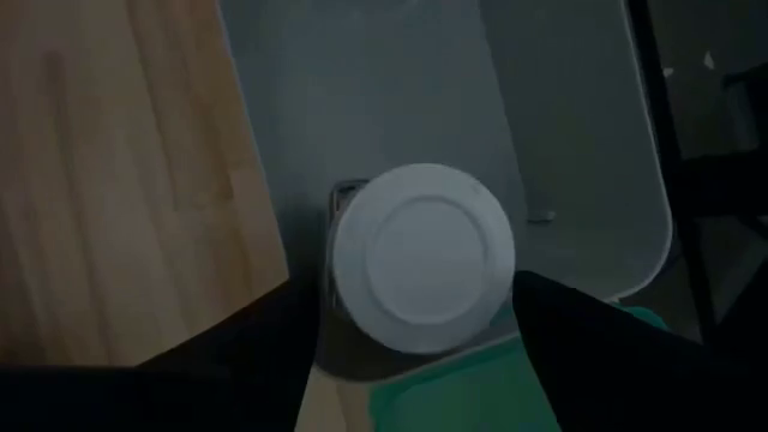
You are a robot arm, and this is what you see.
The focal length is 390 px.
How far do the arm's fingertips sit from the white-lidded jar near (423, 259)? It's 2 centimetres.
